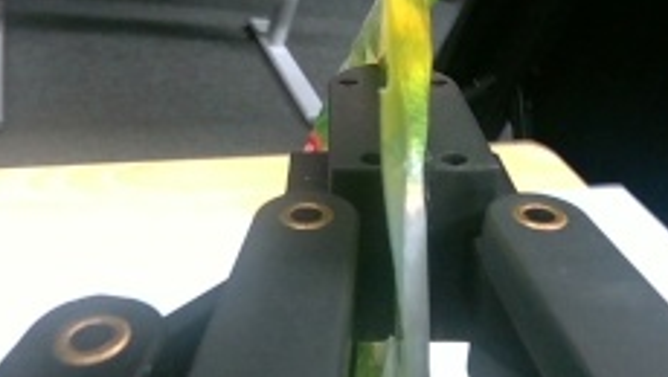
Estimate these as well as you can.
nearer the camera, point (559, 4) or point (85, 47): point (559, 4)
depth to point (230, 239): 371 mm
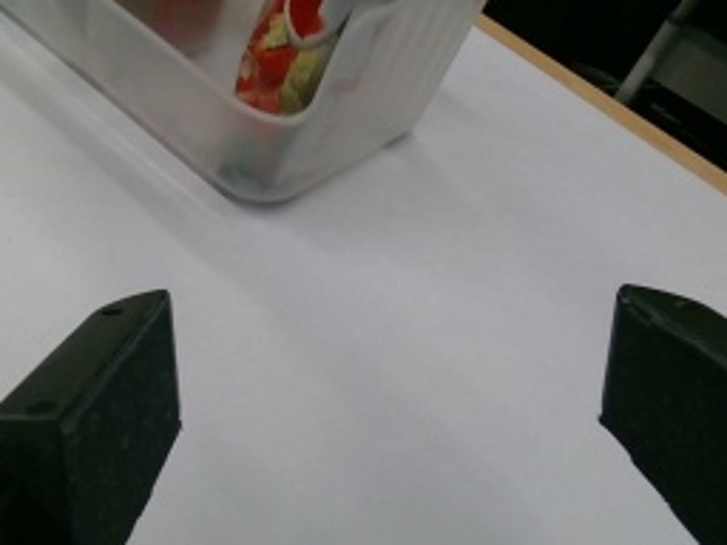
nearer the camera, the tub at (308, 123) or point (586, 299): the tub at (308, 123)
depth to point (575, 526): 205 mm
